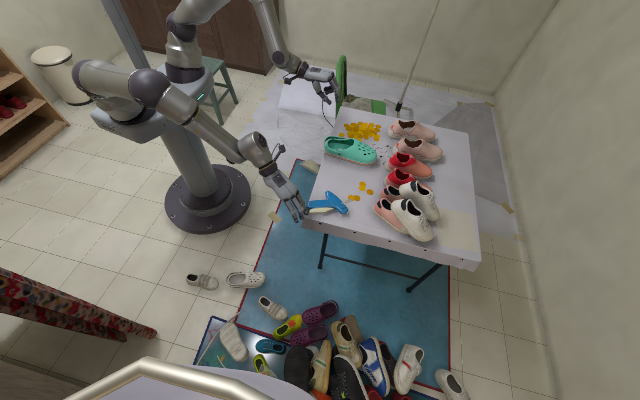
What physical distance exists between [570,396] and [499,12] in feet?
8.636

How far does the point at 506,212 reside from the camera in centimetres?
190.0

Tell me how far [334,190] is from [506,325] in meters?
1.263

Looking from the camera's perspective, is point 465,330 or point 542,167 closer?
point 465,330

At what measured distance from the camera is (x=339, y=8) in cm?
243.4

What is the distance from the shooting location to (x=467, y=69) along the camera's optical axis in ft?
8.465

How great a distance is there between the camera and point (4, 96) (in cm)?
182.3

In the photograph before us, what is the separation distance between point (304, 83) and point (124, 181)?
5.711 feet

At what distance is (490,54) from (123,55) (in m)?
3.529

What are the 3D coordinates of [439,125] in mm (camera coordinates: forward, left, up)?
(2383, -1065, 664)

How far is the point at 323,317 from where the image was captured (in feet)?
4.475

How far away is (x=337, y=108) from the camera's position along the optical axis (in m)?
1.578

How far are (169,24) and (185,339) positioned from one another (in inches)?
55.61

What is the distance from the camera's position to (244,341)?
1.335 m

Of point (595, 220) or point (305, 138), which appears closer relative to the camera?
point (595, 220)

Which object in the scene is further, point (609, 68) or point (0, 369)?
point (609, 68)

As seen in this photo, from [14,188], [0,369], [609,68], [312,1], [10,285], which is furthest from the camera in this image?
[312,1]

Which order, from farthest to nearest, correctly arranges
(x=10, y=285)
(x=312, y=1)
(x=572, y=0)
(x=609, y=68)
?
(x=312, y=1)
(x=572, y=0)
(x=609, y=68)
(x=10, y=285)

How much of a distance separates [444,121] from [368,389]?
2.184 m

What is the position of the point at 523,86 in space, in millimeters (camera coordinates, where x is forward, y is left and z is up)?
(2235, -1700, 948)

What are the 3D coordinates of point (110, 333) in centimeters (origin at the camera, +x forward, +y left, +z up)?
(117.9, 92.3, -58.8)

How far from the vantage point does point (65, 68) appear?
200.4 cm

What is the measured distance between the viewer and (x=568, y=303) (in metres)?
1.361
